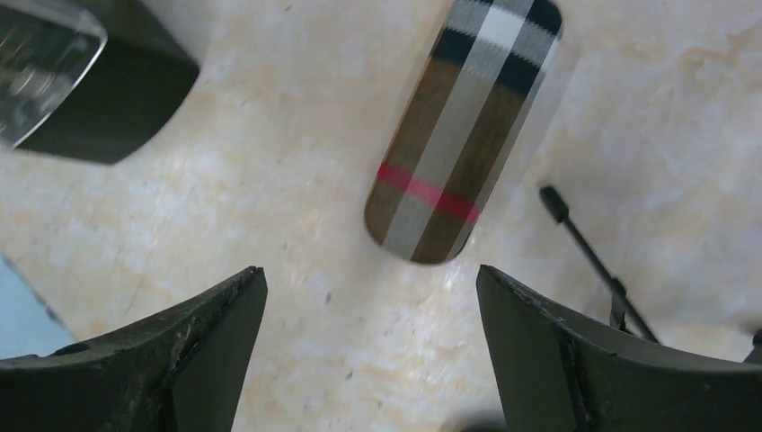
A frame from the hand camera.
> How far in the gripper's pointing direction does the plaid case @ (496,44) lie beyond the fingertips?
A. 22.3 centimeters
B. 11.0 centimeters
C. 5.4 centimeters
B.
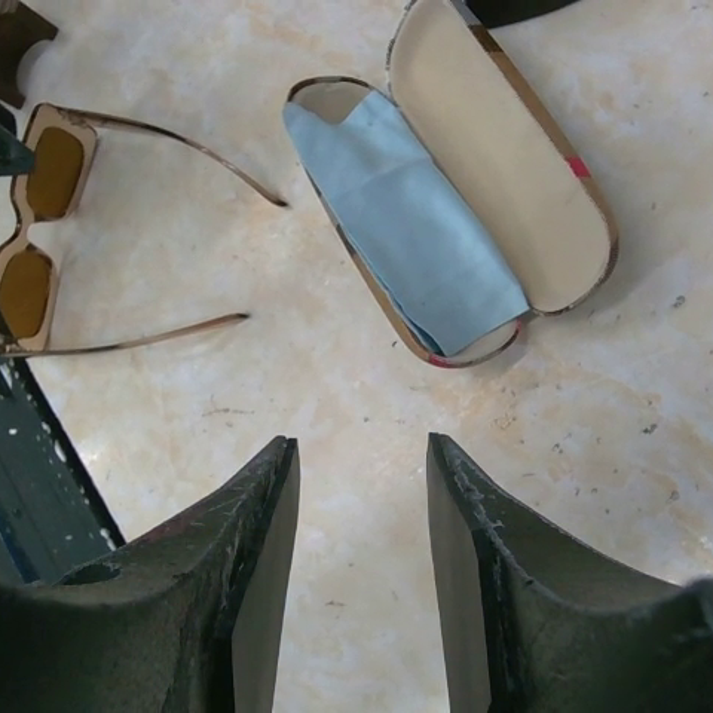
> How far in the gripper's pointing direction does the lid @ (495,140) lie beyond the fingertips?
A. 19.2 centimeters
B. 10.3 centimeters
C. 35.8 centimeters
A.
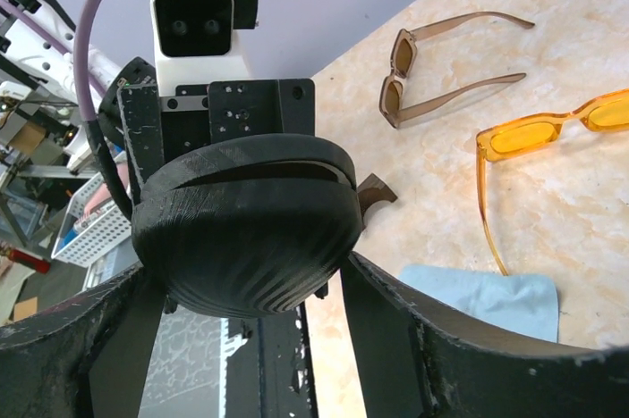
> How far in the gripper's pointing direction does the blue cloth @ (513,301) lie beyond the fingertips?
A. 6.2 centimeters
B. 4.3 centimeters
A.
